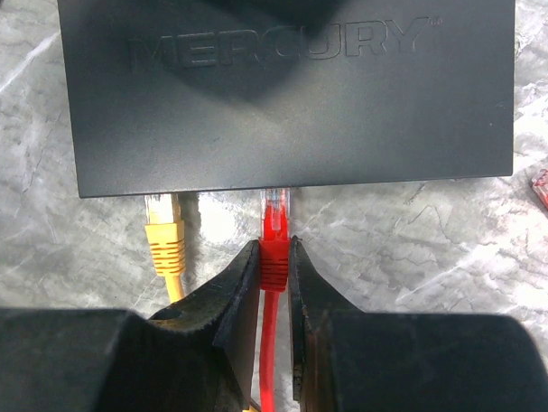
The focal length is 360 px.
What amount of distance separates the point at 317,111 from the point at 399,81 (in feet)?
0.098

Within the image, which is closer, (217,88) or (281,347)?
(217,88)

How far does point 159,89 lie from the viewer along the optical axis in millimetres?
128

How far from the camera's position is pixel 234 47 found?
12.4 centimetres

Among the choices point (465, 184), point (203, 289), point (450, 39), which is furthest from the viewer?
point (465, 184)

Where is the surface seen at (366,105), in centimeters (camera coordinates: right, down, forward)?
(3.2, -3.5, 12.2)

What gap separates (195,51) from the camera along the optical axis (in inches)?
4.93

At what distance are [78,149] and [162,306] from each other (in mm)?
77

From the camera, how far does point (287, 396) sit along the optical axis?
6.50 inches

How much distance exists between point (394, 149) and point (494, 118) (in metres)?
0.036

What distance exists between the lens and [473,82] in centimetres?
11.9

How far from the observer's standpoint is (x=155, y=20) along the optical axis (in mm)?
125

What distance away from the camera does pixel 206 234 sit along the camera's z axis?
159 mm

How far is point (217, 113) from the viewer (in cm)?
12.7

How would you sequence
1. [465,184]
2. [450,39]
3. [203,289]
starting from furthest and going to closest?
1. [465,184]
2. [450,39]
3. [203,289]

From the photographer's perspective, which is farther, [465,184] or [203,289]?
[465,184]

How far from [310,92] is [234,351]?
3.44 inches

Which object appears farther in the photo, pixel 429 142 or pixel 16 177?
pixel 16 177

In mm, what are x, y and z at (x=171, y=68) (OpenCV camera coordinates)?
(-36, -49, 126)

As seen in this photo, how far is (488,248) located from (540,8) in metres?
0.098

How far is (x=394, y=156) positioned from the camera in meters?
0.124

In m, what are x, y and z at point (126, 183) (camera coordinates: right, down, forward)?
(-0.054, -0.008, 0.132)

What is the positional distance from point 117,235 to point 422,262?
13.6 centimetres
